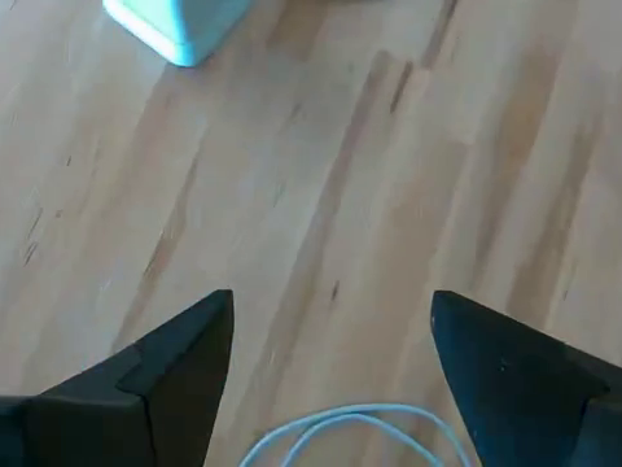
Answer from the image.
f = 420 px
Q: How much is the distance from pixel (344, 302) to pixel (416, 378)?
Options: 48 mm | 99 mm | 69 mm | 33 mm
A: 69 mm
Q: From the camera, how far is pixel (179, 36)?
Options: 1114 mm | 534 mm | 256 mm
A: 256 mm
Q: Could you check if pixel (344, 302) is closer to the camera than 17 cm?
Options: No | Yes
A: No
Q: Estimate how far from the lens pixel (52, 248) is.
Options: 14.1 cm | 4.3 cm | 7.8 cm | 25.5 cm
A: 25.5 cm
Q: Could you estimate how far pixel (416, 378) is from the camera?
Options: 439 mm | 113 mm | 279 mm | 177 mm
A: 279 mm
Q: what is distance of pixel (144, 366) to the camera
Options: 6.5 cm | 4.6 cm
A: 6.5 cm
